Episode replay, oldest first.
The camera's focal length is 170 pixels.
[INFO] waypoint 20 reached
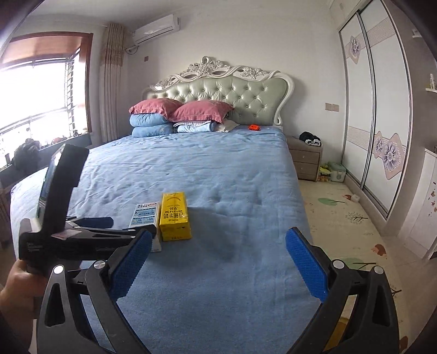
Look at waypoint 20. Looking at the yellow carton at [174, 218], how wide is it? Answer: It's about 5.1 cm across.
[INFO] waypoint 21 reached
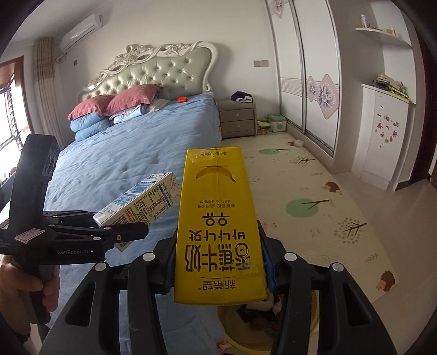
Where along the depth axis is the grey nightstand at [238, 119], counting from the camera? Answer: It's about 175.0 cm away.
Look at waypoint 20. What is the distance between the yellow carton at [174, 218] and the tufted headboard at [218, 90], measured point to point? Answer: Around 197.7 cm.
